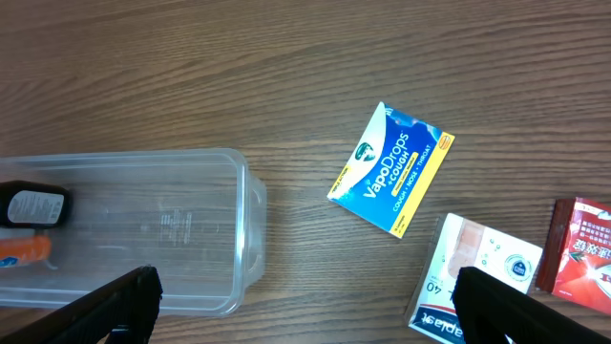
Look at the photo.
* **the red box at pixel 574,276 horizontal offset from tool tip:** 22.7 centimetres right
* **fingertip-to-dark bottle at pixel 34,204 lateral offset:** 30.4 centimetres left
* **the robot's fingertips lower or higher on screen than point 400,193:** Lower
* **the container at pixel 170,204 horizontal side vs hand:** Left
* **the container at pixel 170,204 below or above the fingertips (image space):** Above
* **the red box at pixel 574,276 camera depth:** 25.8 centimetres
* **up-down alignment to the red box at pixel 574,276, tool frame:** 11.7 centimetres down
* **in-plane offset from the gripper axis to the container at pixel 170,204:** 15.9 centimetres left, 11.8 centimetres down
